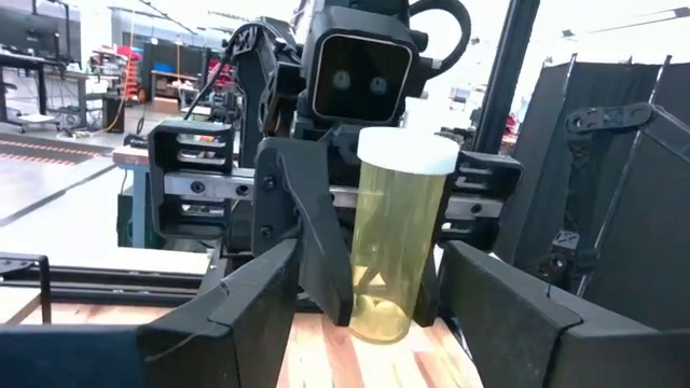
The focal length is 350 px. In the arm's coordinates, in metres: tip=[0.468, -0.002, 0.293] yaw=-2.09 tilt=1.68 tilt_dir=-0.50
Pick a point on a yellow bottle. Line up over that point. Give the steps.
Yellow bottle: pixel (408, 157)
Spot straight below the gripper: (373, 290)
Error right in the picture ≈ 0.001 m
Error up in the picture ≈ -0.012 m, after correcting for the viewing angle (in raw pixels, the point is above the landing spot)
Picture right, in the arm's axes = (cos(yaw), sin(yaw)) = (cos(-2.09), sin(-2.09)) = (-0.496, -0.868)
Picture up, in the arm's axes = (-sin(yaw), cos(yaw)) = (0.868, -0.496)
Move = error right * picture right + error up * picture up = 0.001 * (-0.496, -0.868) + (-0.012) * (0.868, -0.496) = (-0.011, 0.005) m
Target = tip + move = (0.468, -0.002) + (-0.011, 0.005) = (0.457, 0.003) m
Length of the move = sqrt((-0.011)^2 + 0.005^2) = 0.012 m
Lined up before moving (within 0.02 m)? 0.012 < 0.02, so yes
